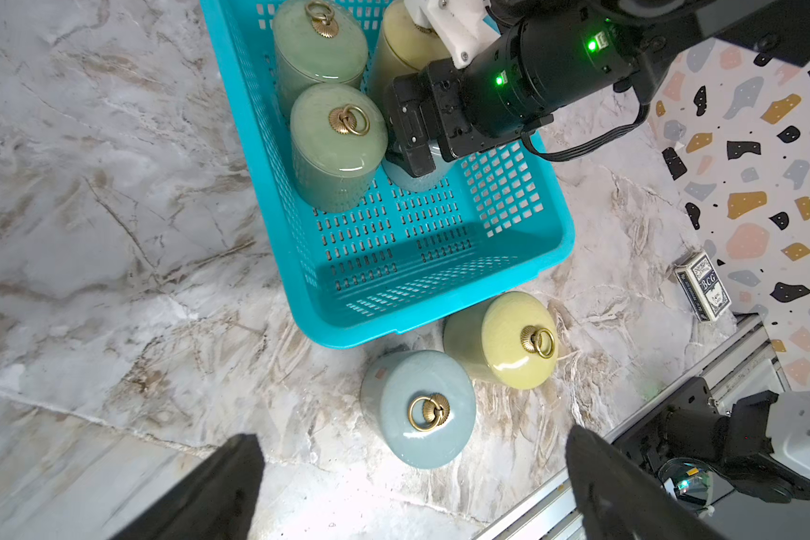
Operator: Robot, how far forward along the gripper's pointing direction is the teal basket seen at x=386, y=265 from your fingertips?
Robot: 0.242 metres
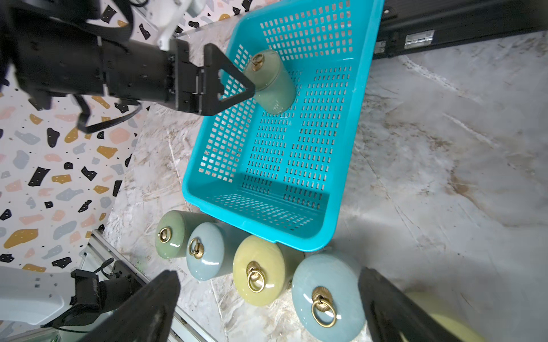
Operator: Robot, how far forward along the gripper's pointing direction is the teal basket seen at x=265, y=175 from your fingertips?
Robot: 0.274 metres
